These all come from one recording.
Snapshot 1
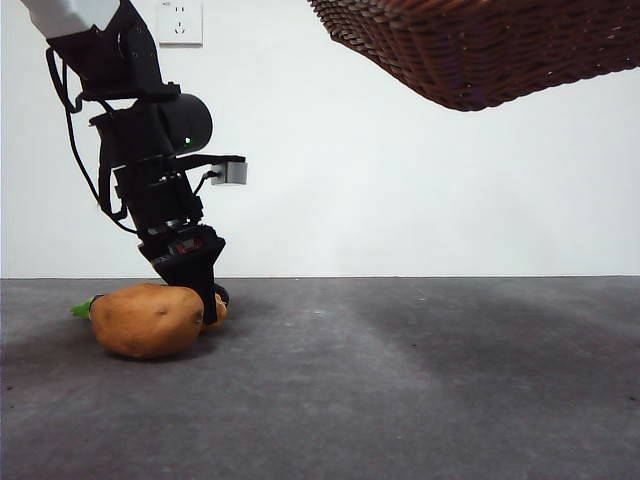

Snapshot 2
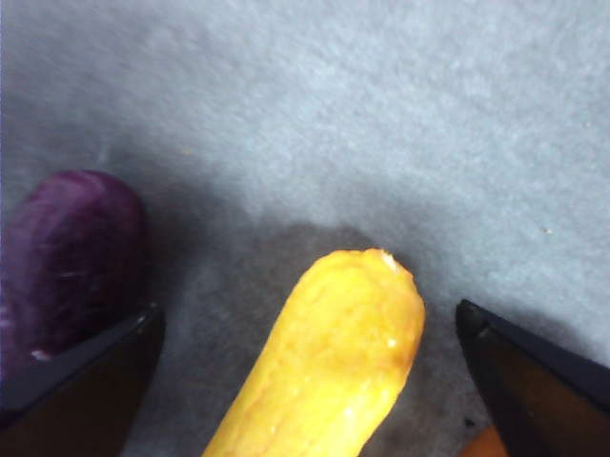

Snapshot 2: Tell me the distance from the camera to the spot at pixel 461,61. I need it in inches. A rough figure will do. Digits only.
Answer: 6
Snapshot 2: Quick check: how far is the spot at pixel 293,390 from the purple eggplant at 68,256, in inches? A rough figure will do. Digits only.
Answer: 3
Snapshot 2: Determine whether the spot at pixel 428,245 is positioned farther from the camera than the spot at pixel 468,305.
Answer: yes
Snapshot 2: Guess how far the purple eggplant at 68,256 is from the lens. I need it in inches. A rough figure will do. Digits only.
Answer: 5
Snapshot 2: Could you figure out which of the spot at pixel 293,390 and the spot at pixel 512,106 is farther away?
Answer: spot at pixel 512,106
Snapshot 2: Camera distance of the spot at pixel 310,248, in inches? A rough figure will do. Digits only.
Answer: 6
